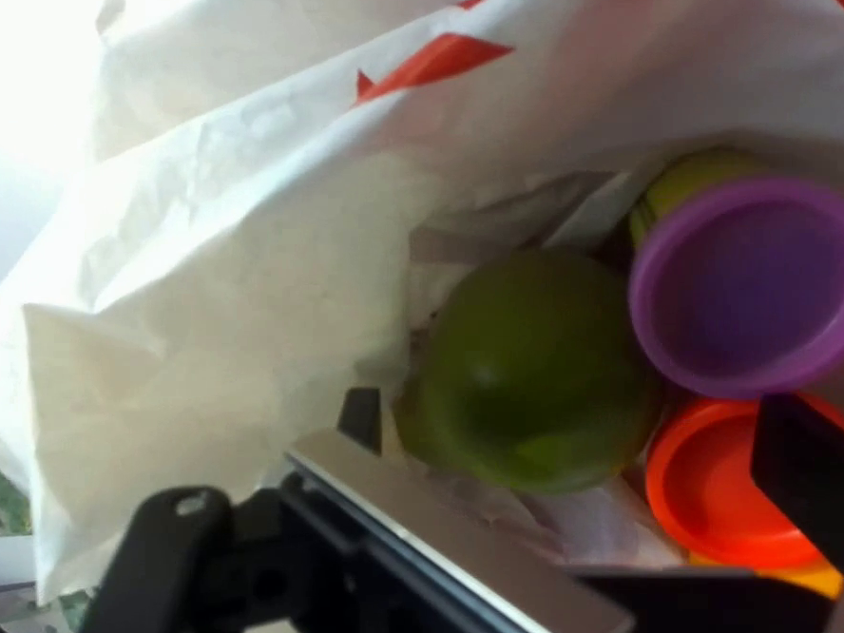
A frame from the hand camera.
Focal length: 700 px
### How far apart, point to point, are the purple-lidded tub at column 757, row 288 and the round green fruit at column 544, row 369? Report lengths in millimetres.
47

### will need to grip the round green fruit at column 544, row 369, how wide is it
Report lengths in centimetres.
5.9

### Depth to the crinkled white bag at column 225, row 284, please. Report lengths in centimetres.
13.0

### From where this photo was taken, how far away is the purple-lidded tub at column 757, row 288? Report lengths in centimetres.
14.3

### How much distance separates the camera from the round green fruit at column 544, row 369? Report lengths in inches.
6.2

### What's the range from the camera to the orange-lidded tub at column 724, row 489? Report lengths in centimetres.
17.3

